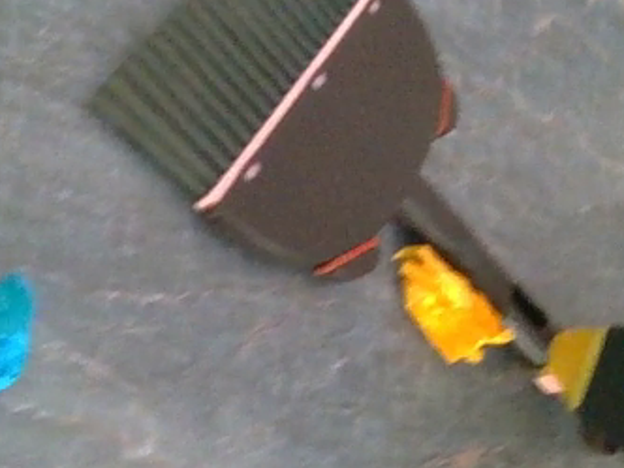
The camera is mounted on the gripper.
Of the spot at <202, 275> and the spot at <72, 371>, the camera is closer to the spot at <72, 371>.
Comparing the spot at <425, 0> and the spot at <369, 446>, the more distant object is the spot at <425, 0>.
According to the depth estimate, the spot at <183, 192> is 27.1 centimetres from the camera.
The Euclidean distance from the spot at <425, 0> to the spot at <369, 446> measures 22.4 centimetres.
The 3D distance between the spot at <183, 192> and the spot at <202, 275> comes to 3.1 centimetres.
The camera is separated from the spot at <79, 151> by 25.0 centimetres.
